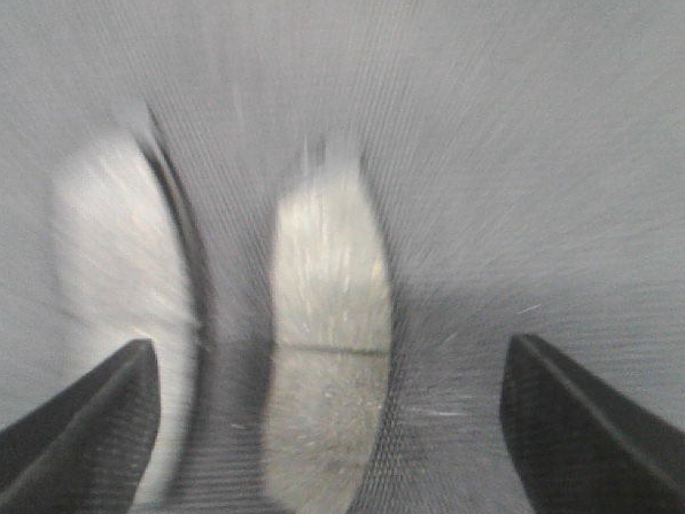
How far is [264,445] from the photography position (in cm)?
20.0

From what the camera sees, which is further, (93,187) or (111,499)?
(93,187)

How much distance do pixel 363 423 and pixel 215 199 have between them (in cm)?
9.2

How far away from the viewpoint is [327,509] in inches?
7.99

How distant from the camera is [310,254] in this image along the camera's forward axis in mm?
189

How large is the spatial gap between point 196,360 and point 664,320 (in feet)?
0.507

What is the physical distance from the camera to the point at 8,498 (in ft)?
0.219

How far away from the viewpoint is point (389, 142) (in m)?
0.188

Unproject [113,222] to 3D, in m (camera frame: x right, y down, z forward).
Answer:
(-0.075, -0.011, 0.184)

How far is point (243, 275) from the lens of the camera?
19.4 cm

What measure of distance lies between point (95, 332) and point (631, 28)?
20.0 centimetres

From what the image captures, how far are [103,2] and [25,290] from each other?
101 mm

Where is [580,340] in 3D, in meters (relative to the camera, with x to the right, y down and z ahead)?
(0.079, 0.028, 0.193)

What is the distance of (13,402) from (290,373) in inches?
3.89

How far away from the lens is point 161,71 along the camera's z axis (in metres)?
0.188

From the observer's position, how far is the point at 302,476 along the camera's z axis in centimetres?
20.1

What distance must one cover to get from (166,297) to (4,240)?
0.208ft

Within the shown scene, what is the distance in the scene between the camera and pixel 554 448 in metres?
0.098

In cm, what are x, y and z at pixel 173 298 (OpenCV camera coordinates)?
(-5.4, 1.3, 18.3)

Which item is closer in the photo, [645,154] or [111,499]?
[111,499]

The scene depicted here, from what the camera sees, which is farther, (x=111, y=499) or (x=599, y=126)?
(x=599, y=126)
